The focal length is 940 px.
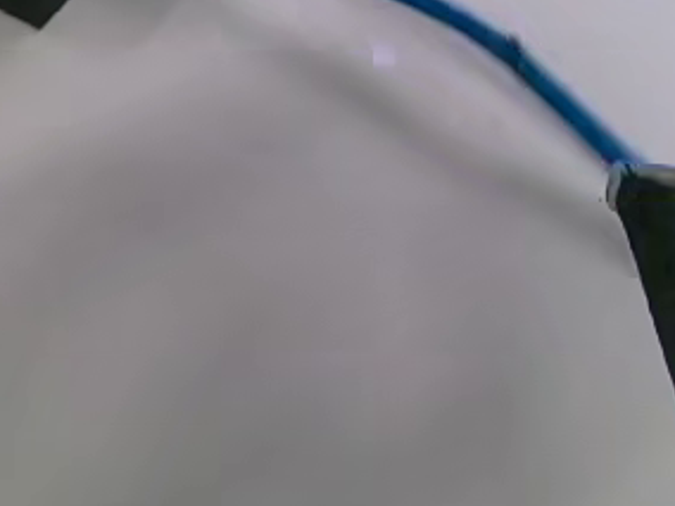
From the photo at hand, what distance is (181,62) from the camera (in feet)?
0.580

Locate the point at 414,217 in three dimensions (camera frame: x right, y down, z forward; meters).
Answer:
(0.013, -0.007, 0.168)

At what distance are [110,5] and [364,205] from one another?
6.6cm

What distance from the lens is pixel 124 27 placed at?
0.586 ft

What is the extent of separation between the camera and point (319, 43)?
0.613ft

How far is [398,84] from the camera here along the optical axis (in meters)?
0.185

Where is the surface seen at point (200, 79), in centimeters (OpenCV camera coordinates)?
(-2.6, -3.3, 17.6)

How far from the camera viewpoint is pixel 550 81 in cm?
19.0

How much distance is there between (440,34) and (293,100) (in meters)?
0.037

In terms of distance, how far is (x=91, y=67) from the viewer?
0.563 feet

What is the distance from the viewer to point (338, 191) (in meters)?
0.168

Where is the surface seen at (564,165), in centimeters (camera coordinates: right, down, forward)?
(4.2, -1.7, 18.1)

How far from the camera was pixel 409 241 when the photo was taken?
0.538ft

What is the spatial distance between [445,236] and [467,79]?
39mm

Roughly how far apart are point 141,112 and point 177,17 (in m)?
0.026

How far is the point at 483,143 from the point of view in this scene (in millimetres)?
181
